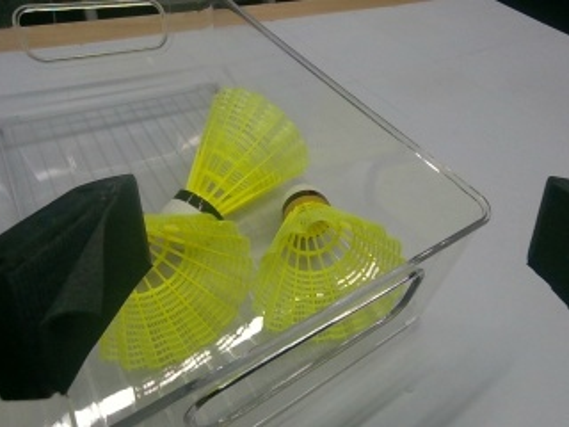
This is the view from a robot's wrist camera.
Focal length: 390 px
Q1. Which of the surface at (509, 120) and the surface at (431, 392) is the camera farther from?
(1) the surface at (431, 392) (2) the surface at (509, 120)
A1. 2

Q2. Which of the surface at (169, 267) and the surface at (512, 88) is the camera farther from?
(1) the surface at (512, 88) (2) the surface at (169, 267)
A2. 1

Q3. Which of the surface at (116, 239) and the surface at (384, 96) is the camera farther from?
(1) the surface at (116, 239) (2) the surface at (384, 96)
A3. 2

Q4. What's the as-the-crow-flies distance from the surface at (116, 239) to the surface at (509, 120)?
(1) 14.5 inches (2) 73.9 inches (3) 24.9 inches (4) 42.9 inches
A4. 1

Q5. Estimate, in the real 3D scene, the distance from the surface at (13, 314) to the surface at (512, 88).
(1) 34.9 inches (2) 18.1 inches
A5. 2

